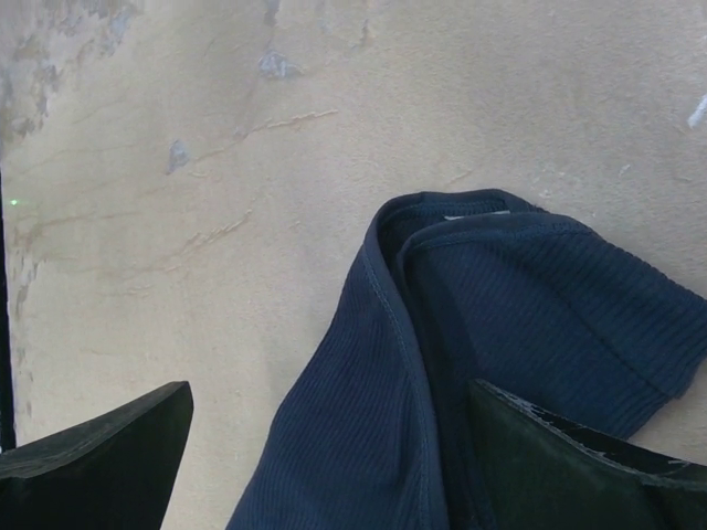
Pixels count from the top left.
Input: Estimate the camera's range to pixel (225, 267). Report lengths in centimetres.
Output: 21.7
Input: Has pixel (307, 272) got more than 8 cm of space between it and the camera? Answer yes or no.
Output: yes
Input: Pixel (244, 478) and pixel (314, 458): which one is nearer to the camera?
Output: pixel (314, 458)
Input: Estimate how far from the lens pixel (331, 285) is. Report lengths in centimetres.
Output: 18.8
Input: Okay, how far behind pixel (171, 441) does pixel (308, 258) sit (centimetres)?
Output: 7.1
